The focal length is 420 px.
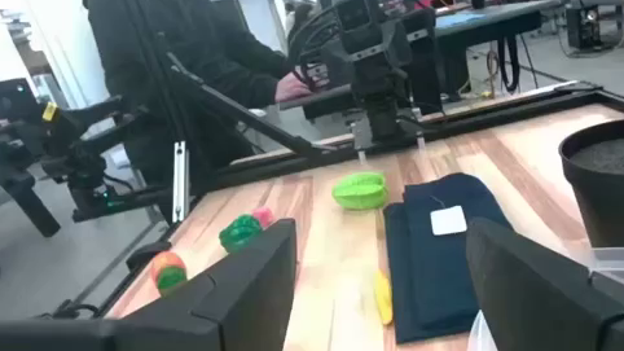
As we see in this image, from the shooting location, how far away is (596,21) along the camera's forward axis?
422.2 cm

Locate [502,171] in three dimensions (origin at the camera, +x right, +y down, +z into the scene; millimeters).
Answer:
(257, -5, 550)

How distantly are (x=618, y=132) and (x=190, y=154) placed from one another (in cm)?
66.6

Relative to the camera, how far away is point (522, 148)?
0.603 m

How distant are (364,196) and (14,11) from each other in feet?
13.607

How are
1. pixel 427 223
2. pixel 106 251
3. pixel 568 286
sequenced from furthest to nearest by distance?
pixel 106 251 > pixel 427 223 > pixel 568 286

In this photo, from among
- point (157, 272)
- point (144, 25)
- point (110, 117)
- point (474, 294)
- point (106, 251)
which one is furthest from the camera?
point (106, 251)

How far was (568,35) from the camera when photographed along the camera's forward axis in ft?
14.714

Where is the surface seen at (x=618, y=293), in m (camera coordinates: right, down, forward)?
(0.048, 0.019, 0.063)

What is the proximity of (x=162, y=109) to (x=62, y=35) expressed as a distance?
3801 mm

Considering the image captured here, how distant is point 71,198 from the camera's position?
87.5cm

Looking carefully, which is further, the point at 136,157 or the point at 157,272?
the point at 136,157

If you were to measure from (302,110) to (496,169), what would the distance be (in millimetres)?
706

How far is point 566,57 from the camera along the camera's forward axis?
428.2cm

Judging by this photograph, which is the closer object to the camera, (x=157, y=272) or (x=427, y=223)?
(x=427, y=223)

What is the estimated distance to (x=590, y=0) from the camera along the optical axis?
4190mm

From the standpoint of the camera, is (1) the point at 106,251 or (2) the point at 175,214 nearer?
(2) the point at 175,214

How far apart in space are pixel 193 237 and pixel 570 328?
0.621m

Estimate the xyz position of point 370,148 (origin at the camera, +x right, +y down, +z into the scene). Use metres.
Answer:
(0.105, -0.048, 0.742)

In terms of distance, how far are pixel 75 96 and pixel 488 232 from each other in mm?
4500

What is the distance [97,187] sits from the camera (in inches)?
34.92

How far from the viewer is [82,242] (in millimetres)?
3379

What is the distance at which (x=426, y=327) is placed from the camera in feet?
1.082
